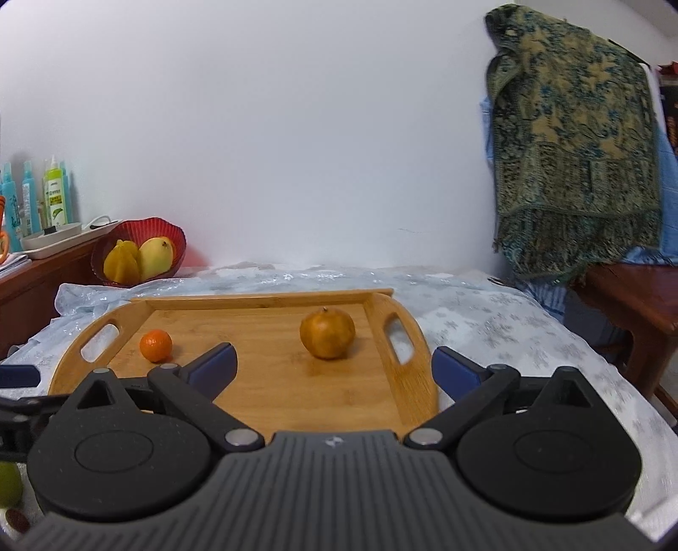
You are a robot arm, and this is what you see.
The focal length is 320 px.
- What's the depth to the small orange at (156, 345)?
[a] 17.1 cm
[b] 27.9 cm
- b
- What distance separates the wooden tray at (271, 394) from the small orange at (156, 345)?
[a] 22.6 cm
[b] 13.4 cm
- b
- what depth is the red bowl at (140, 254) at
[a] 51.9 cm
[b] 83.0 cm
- a
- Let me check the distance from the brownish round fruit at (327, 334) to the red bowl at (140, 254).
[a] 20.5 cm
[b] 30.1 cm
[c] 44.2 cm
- c
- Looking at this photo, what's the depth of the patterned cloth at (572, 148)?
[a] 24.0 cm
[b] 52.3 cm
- b
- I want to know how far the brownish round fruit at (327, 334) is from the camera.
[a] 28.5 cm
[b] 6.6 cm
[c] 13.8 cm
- a
